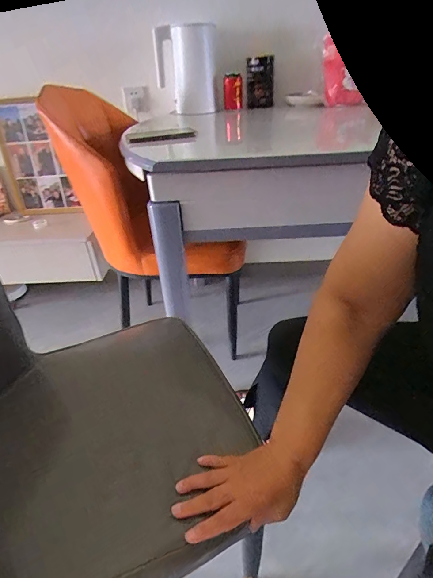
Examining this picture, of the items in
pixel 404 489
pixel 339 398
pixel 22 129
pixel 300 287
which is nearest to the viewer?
pixel 339 398

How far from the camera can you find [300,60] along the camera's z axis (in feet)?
4.111

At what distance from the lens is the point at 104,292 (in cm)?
164.4

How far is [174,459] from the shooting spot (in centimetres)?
73.9

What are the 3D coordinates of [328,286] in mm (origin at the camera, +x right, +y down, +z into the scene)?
(132, -3, 398)

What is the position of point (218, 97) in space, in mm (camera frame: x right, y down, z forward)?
(7, -678, 1193)

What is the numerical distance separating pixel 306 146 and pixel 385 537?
120.7 centimetres

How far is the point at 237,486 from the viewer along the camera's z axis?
40.9 cm

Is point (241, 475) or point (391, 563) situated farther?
point (391, 563)

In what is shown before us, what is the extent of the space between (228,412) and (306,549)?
0.365m

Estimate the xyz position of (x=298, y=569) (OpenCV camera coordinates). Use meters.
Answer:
(0.187, 0.634, 0.761)

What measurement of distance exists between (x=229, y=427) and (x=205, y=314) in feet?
2.933

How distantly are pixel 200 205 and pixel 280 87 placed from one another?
0.830 metres

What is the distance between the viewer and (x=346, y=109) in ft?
3.852

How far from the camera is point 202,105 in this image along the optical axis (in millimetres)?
1213

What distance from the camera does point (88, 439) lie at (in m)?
0.673

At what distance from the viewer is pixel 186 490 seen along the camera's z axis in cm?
43.2

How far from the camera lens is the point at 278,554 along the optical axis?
0.777 metres

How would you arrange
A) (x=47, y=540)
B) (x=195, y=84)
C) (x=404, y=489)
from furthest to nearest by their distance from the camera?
(x=195, y=84) > (x=404, y=489) > (x=47, y=540)

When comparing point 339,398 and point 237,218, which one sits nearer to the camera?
point 339,398

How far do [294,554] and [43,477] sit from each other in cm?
59.0

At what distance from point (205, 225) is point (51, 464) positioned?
561mm

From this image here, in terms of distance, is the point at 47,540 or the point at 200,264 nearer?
the point at 47,540
